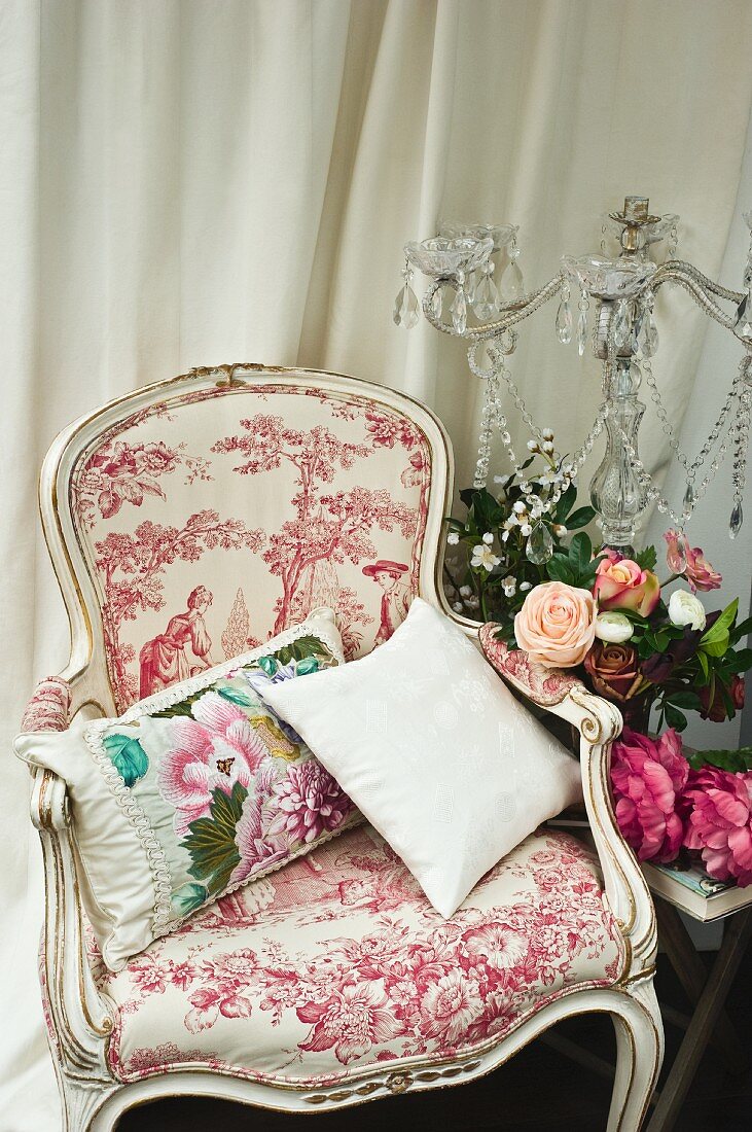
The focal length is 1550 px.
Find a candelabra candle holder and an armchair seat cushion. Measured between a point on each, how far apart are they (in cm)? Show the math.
Candelabra candle holder: at (611, 343), depth ≈ 172.1 cm
Armchair seat cushion: at (363, 965), depth ≈ 159.2 cm
Difference in the image plane ≈ 71.3 cm
Depth difference = 172.1 - 159.2 = 12.9 cm
Total distance = sqrt(difference in the image plane^2 + depth difference^2) = sqrt(71.3^2 + 12.9^2) = 72.5 cm
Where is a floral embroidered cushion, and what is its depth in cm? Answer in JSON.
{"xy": [195, 790], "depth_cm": 165.9}
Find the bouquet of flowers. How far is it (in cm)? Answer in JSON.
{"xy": [624, 659], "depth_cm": 178.6}
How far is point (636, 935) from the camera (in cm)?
166.6
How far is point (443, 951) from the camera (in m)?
1.610
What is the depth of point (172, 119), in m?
1.874
